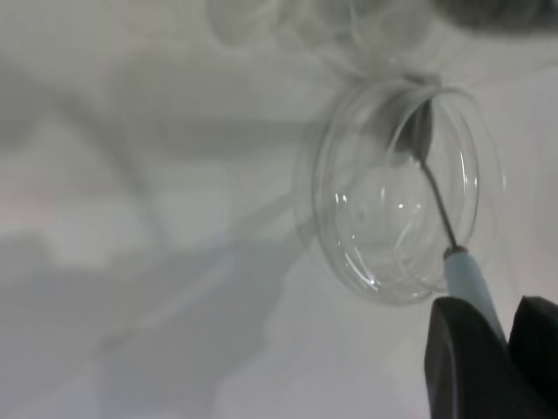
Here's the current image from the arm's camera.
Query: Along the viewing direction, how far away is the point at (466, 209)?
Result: Approx. 25.1 centimeters.
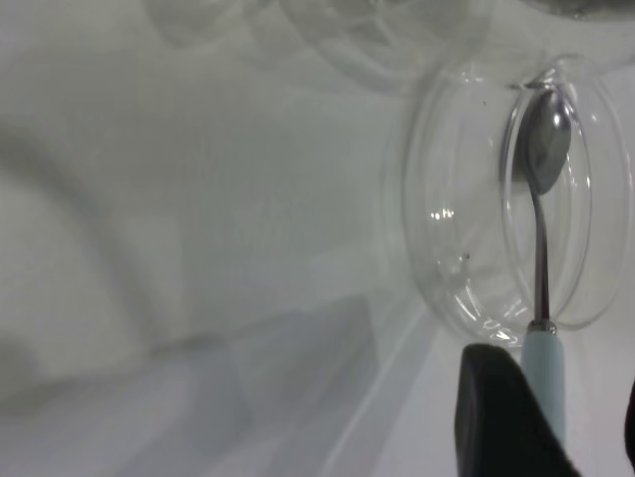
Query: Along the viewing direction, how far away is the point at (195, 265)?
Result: Approx. 13.5 centimeters.
